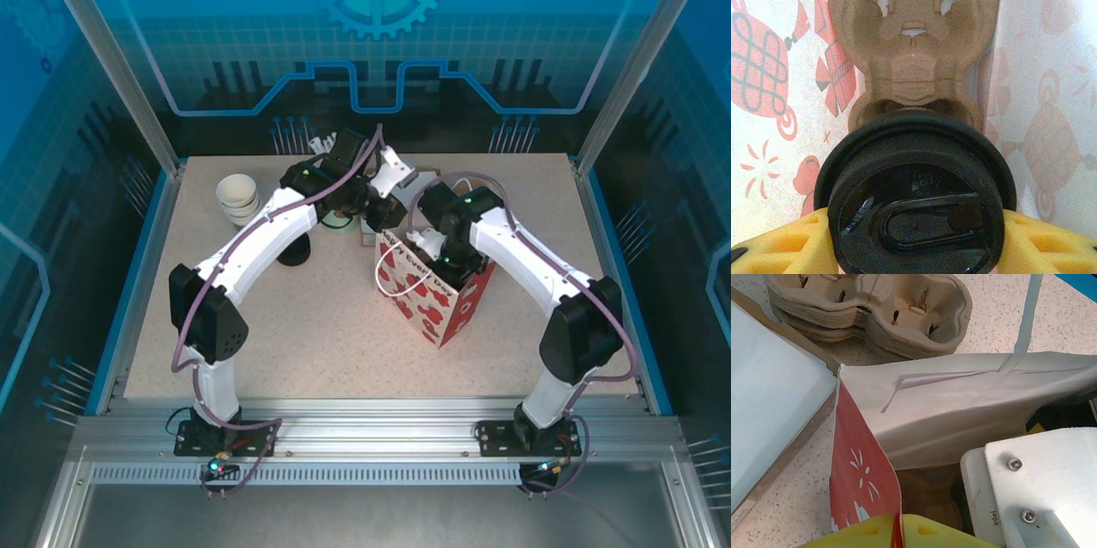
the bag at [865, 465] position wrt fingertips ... 1.2 cm to the left, 0.8 cm up, 2.2 cm forward.
